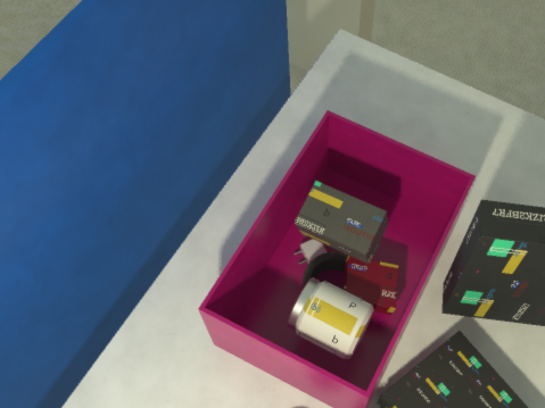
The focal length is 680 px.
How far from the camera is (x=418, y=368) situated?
1.00m

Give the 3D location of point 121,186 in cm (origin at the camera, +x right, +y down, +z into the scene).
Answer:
(-25.6, -2.9, 120.4)

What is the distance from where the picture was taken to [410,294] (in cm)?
111.5

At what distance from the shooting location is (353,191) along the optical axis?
1213mm

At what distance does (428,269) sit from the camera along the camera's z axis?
957 millimetres

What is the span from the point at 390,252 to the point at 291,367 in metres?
0.30

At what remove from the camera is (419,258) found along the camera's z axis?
114.5 cm

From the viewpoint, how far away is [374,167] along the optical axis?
1151 mm

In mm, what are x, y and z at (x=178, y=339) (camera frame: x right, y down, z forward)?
(-148, 215, 1108)

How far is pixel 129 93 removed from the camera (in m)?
1.09

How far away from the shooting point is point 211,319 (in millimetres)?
965

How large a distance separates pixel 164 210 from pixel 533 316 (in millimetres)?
738

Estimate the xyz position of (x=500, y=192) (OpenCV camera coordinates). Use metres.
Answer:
(0.412, -0.020, 1.199)

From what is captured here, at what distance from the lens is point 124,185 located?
1.21m
